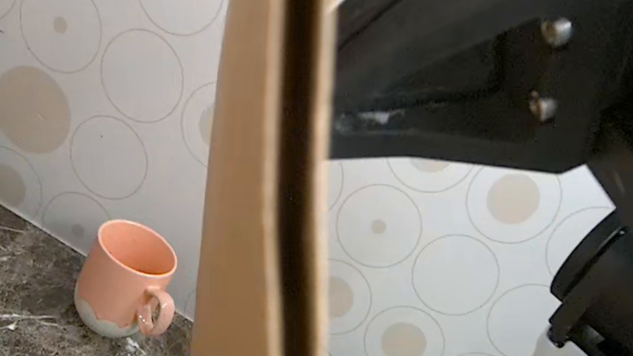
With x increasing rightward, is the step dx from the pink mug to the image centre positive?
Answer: yes
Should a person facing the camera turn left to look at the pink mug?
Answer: no
